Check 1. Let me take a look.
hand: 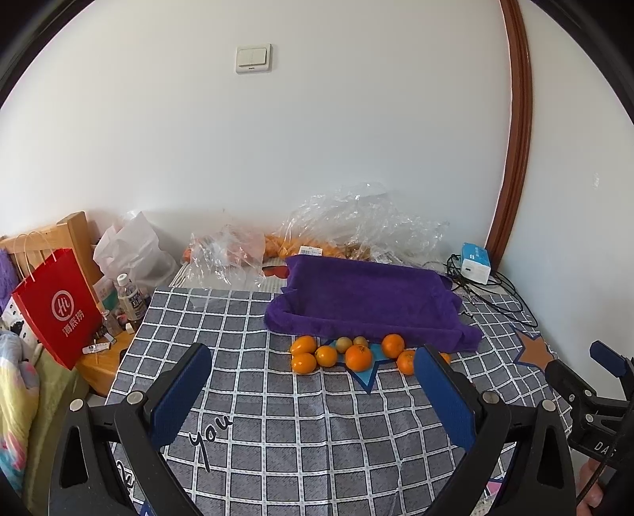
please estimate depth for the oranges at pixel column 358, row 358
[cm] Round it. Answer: 34
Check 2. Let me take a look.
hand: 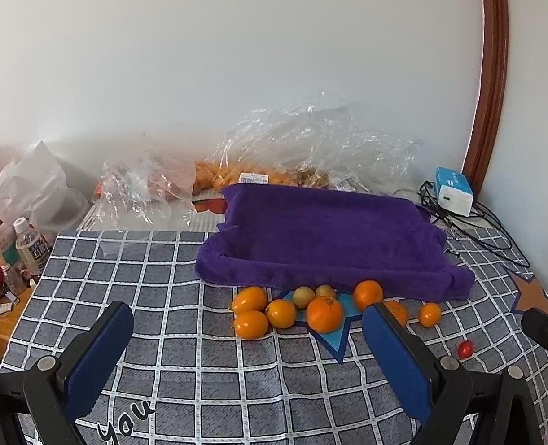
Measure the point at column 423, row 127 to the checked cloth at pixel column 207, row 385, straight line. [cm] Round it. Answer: 71
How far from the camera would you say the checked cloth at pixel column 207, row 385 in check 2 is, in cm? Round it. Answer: 23
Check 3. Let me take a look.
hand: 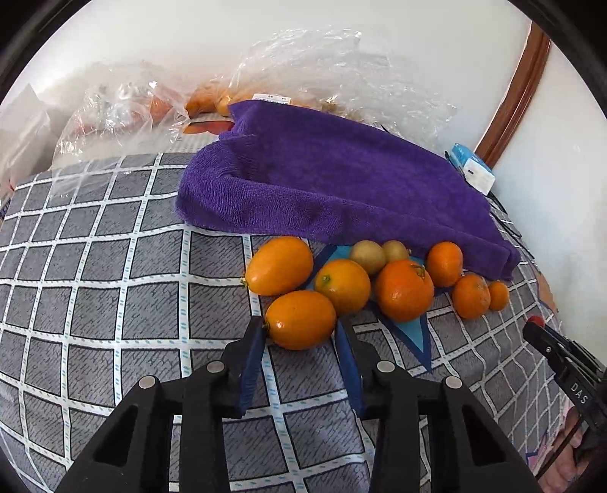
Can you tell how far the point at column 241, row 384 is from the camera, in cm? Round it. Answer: 7
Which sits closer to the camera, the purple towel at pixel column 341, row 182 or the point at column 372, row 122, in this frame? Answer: purple towel at pixel column 341, row 182
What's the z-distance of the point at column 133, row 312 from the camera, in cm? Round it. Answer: 11
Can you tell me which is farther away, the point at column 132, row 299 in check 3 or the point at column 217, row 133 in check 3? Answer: point at column 217, row 133 in check 3
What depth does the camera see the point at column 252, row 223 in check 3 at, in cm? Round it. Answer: 16
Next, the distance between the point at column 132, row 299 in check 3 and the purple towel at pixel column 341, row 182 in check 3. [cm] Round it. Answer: 21
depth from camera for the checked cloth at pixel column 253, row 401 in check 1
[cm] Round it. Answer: 29
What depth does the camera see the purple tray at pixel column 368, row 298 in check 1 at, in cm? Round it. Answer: 49
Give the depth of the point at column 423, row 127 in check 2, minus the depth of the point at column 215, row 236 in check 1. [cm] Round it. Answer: 8
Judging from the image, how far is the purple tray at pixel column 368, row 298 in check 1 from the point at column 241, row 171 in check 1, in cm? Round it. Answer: 45
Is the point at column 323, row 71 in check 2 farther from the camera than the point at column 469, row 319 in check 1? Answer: Yes
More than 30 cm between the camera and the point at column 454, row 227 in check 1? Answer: Yes
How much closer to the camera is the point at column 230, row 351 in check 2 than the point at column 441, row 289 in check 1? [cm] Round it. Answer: 22
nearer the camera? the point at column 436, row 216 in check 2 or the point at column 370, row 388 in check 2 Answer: point at column 370, row 388 in check 2
